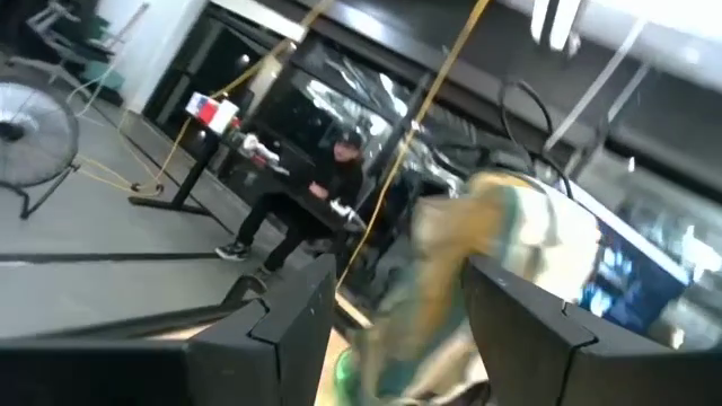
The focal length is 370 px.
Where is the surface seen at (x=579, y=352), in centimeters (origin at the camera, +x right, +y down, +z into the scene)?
(3.4, 2.3, 5.7)

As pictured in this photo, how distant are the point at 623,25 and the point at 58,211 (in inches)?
144.63

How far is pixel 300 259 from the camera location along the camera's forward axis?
350.7cm

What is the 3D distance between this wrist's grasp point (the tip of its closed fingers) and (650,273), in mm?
1479

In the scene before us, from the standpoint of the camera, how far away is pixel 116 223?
7.636ft

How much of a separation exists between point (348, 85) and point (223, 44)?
1757 millimetres

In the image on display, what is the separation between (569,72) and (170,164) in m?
3.904

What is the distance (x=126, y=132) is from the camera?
4036 mm

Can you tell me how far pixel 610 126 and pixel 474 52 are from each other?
1.256 m

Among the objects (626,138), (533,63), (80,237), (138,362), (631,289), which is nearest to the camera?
(138,362)

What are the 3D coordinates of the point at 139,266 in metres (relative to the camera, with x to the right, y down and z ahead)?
(-1.281, 0.342, 2.061)

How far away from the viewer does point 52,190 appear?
2.020 meters

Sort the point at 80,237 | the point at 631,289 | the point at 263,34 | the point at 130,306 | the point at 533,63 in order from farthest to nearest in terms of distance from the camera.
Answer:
1. the point at 263,34
2. the point at 533,63
3. the point at 80,237
4. the point at 130,306
5. the point at 631,289

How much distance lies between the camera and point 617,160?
289.5 centimetres

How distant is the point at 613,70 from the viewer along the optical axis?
280.3 centimetres

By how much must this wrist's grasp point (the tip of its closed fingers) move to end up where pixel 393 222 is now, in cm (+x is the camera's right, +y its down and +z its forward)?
(27.8, 14.2, 356.1)

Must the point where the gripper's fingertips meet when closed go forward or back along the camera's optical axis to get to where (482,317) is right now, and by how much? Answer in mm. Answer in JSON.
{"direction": "back", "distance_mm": 19}

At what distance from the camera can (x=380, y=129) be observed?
138.45 inches

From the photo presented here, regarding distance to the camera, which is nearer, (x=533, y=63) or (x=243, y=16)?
(x=533, y=63)

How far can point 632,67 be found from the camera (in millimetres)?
2761

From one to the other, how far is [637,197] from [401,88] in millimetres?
2247

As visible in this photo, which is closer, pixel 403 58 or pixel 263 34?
pixel 403 58

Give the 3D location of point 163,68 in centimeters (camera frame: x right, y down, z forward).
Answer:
(-249.6, -171.6, 448.7)

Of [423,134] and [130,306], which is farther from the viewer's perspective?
[423,134]

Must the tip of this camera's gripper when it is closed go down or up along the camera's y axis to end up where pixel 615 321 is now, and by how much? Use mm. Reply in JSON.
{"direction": "down", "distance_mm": 386}

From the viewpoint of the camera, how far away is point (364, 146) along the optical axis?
3.540 meters

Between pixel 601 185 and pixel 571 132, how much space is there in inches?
23.24
